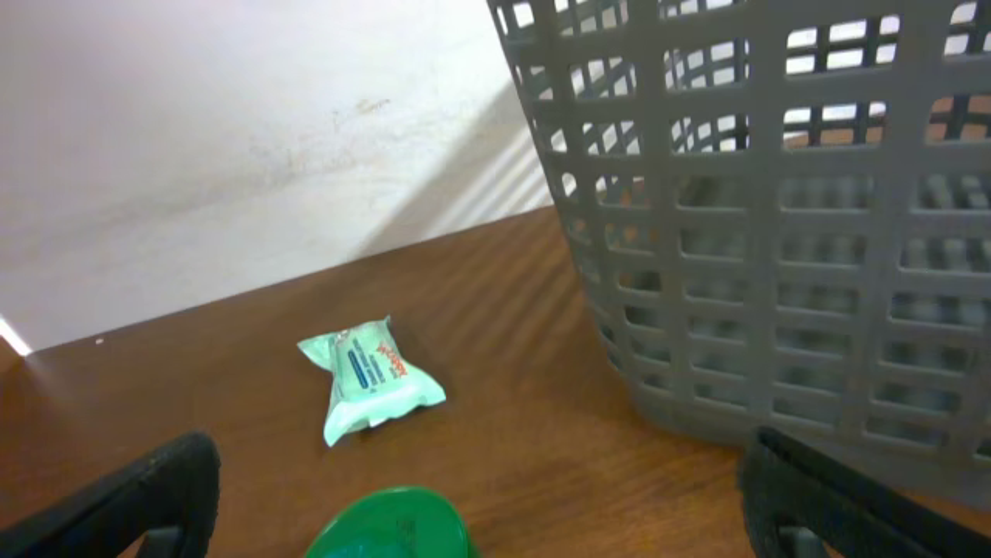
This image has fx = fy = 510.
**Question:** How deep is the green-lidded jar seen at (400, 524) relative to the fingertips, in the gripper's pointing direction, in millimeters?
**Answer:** Along where the gripper points, the separation between its tips and the green-lidded jar seen at (400, 524) is 58 mm.

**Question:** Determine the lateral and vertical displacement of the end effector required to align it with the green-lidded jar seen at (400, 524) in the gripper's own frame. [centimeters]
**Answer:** To center the green-lidded jar seen at (400, 524) on the tool axis, the gripper moves 3.6 cm to the left and 9.4 cm down.

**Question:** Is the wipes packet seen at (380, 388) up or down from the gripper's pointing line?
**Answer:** For pointing at the wipes packet seen at (380, 388), the required vertical shift in the gripper's own frame is down.

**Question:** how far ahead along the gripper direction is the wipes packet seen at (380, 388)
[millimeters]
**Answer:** Along the tool axis, the wipes packet seen at (380, 388) sits beyond the tool tip by 215 mm.

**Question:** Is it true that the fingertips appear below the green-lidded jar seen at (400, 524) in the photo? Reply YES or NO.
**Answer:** NO.

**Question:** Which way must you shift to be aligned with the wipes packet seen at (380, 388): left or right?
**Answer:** In the photo, the wipes packet seen at (380, 388) is found to the left of the gripper.

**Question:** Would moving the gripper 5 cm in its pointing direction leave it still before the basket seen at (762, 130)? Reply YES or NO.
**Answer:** YES.

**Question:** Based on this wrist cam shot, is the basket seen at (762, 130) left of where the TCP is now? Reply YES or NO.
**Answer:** NO.

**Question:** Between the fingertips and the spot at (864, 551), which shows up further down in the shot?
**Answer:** In the shot, the spot at (864, 551) appears further down.

